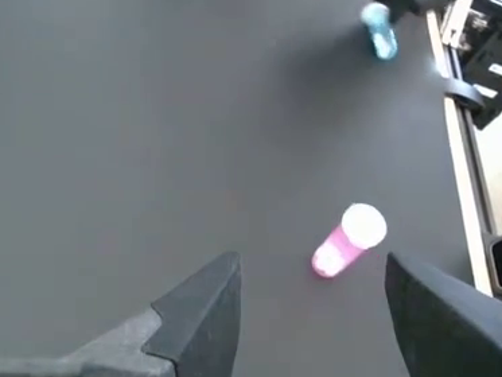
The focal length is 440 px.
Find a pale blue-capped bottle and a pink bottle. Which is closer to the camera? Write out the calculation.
Pale blue-capped bottle: pixel (374, 14), depth ≈ 46.0 cm
Pink bottle: pixel (357, 234), depth ≈ 26.3 cm
Depths: 26.3 < 46.0
Closer: pink bottle
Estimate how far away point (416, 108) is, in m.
0.445
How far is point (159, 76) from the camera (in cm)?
35.6
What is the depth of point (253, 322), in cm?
27.2
